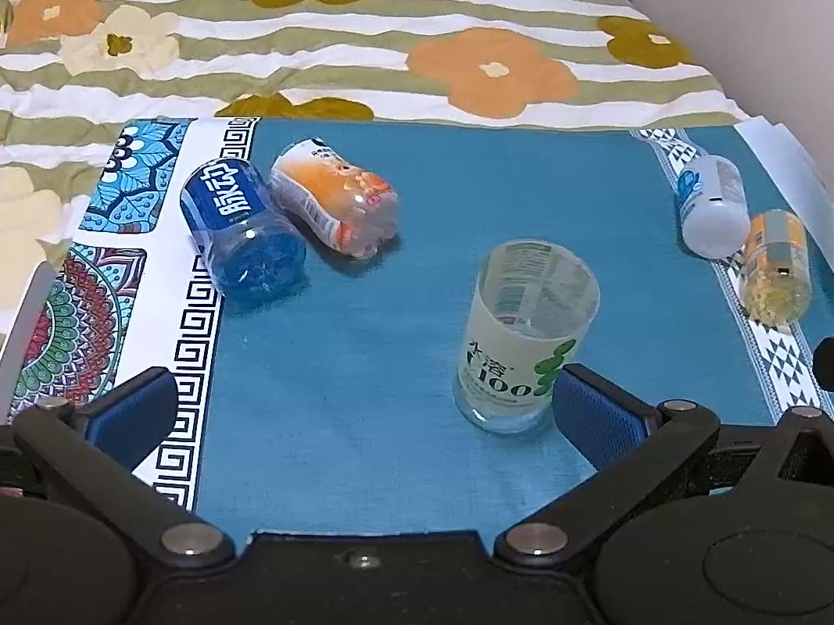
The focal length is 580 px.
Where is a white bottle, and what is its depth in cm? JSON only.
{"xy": [710, 205], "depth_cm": 40.4}
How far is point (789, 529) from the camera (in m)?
0.05
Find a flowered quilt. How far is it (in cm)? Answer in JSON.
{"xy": [298, 31], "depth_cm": 101.4}
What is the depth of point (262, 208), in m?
0.37
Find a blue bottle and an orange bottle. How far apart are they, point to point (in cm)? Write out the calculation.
Blue bottle: pixel (241, 232), depth ≈ 35.7 cm
Orange bottle: pixel (338, 205), depth ≈ 38.7 cm
Offset in the image plane ≈ 6.2 cm
Depth offset = 38.7 − 35.7 = 3.0 cm
Distance = √(offset in the image plane² + depth offset²) = √(6.2² + 3.0²) = 6.9 cm
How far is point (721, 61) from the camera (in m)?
1.11
